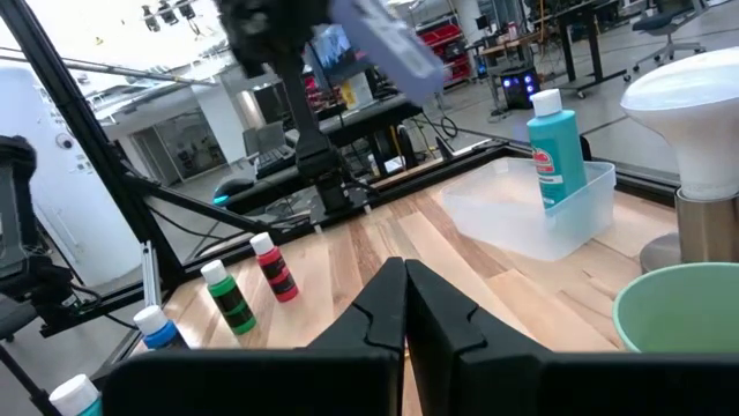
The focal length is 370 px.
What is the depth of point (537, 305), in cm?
35.0
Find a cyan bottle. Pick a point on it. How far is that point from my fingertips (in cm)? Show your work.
Where the fingertips would meet: at (405, 273), depth ≈ 10.9 cm
Cyan bottle: at (552, 126), depth ≈ 38.6 cm
Ahead = object depth - fingertip depth = 38.6 - 10.9 = 27.7 cm
Right of the fingertips ≈ 18.0 cm
Down from the fingertips ≈ -10.5 cm
Distance = √(ahead² + right² + down²) = √(27.7² + 18.0² + (-10.5)²) = 34.7 cm
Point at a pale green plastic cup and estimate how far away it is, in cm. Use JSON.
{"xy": [676, 307], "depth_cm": 18.6}
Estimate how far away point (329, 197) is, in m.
0.762
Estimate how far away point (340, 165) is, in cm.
73.7
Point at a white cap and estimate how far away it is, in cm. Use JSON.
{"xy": [75, 394], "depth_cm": 30.9}
